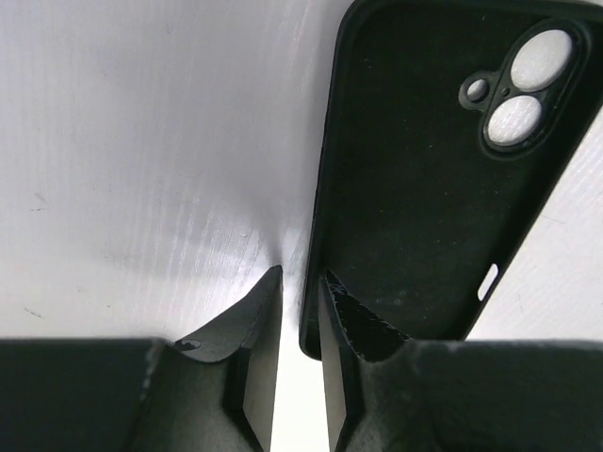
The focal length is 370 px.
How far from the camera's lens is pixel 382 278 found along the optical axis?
0.15 metres

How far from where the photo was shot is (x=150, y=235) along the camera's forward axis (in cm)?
14.0

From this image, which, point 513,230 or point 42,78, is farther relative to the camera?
point 513,230

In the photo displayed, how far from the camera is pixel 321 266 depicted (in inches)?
5.80

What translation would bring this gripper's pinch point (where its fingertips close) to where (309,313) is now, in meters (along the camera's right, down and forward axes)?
(0.004, 0.020, 0.018)

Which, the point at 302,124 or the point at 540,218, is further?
the point at 540,218

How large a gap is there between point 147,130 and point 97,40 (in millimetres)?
27

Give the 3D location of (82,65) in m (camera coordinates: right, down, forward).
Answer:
(-0.061, -0.046, 0.102)

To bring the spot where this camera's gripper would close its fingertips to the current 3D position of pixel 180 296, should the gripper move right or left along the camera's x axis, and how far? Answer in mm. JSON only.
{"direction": "left", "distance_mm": 52}

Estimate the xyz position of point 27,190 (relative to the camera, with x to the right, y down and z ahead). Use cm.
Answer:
(-9.5, -1.4, 12.6)

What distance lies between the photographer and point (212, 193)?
0.13 metres

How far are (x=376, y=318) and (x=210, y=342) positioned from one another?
4.1cm

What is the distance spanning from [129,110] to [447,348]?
0.364 ft

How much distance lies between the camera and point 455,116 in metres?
0.11

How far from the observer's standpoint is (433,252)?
14.5 cm

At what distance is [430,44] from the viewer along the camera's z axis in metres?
0.10

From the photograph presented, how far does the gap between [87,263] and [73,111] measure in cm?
6.4

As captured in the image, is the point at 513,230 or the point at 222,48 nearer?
the point at 222,48

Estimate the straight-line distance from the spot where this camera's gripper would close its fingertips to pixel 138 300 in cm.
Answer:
7.4

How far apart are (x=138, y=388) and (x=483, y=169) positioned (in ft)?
0.40

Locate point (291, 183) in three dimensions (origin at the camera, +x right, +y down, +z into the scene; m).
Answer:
(-0.004, -0.017, 0.127)

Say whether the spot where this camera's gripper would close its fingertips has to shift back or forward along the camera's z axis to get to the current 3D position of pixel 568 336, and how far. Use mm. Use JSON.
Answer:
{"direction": "forward", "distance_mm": 40}

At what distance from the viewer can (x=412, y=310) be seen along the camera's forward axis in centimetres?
16.6

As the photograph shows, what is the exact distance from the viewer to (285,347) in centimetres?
18.7

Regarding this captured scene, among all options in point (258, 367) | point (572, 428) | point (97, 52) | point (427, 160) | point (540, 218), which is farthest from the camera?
point (540, 218)

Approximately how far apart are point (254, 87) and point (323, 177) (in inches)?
1.40

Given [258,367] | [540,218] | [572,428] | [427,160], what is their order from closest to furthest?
1. [572,428]
2. [258,367]
3. [427,160]
4. [540,218]
